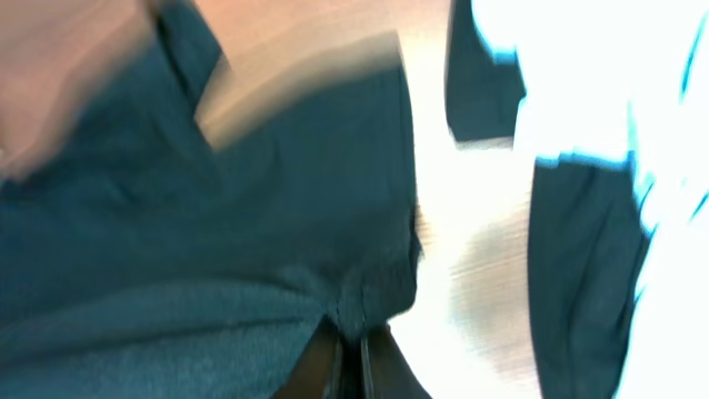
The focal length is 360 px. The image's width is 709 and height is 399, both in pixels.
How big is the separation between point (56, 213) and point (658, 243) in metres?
0.635

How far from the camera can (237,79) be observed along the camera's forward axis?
1.383 ft

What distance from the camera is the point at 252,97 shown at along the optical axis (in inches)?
16.27

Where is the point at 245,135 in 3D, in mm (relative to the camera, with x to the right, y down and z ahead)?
(-125, -73, 409)

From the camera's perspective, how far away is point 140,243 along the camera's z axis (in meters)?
0.411

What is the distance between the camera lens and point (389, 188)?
36.9 cm

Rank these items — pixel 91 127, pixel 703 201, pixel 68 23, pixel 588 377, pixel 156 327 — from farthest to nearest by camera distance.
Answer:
pixel 68 23
pixel 91 127
pixel 156 327
pixel 588 377
pixel 703 201

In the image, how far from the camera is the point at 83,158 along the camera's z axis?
0.448 metres

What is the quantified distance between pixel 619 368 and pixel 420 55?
0.341 metres

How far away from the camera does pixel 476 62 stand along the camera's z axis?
0.347 meters

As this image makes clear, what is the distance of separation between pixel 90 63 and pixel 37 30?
110mm

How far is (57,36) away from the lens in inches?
19.60

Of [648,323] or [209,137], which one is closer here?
[648,323]

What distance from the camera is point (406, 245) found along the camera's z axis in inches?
14.41

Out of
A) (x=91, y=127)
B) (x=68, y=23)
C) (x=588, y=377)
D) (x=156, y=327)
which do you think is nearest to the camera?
(x=588, y=377)

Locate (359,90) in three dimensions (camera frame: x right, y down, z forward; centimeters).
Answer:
(0.5, -11.5, 38.0)

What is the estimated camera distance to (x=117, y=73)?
0.455 meters

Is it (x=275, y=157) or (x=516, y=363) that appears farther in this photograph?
(x=275, y=157)

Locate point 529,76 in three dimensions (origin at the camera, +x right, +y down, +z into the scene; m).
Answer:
(0.159, -0.112, 0.326)

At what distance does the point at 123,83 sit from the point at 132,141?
7.9 cm

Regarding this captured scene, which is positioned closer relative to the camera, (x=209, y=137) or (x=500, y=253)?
(x=500, y=253)

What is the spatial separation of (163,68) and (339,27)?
0.738 feet

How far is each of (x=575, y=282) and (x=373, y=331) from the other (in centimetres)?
31.8
